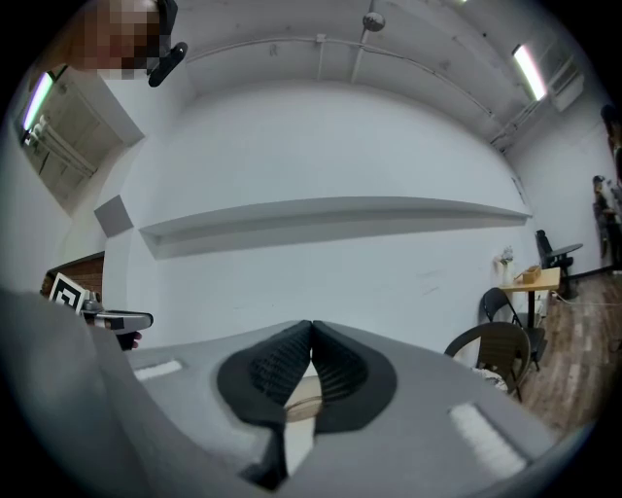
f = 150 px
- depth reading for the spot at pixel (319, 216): 31 in
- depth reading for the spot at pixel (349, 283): 28 in
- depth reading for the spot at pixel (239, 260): 28 in
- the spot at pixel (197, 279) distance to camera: 26 in
